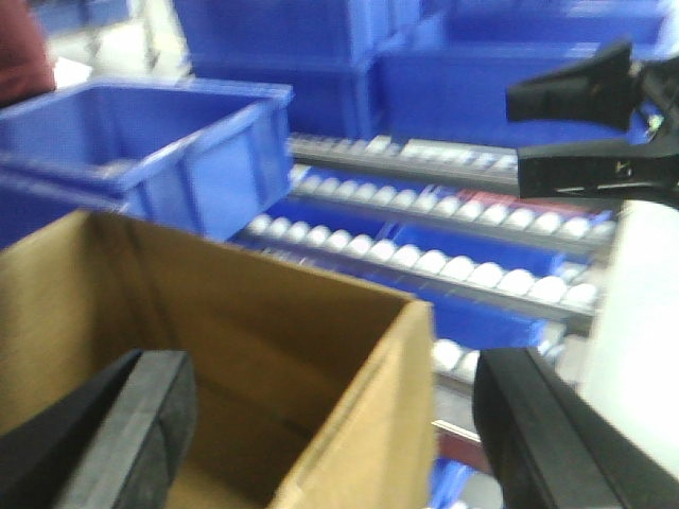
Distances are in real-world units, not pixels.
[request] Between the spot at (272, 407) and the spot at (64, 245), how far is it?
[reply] 24.4 cm
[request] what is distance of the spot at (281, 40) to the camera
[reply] 93.9 cm
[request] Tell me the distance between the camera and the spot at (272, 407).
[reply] 49.8 cm
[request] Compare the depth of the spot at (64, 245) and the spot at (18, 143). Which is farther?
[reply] the spot at (18, 143)
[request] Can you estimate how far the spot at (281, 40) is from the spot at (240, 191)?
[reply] 34.0 cm
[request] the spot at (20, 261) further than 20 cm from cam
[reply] yes
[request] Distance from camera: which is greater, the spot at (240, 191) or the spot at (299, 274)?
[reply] the spot at (240, 191)
